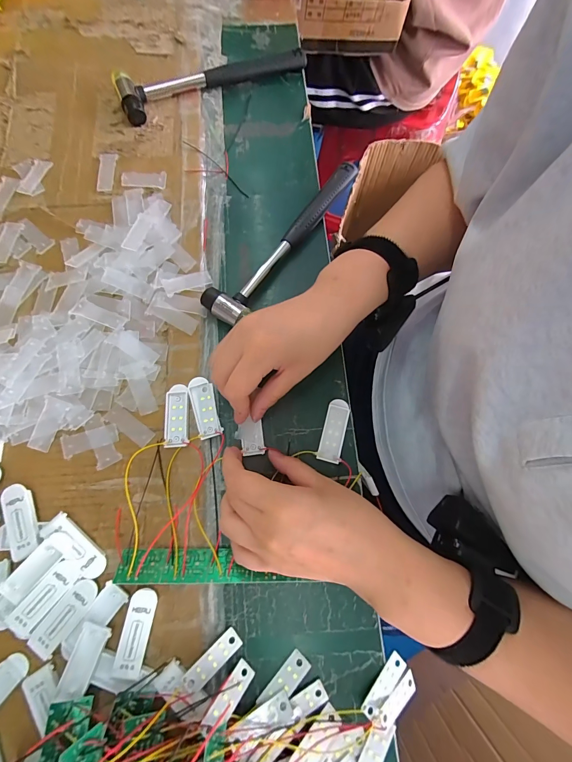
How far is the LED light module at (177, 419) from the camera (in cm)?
29.7
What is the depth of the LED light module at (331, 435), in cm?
29.9
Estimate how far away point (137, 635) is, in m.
0.245
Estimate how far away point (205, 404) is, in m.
0.295
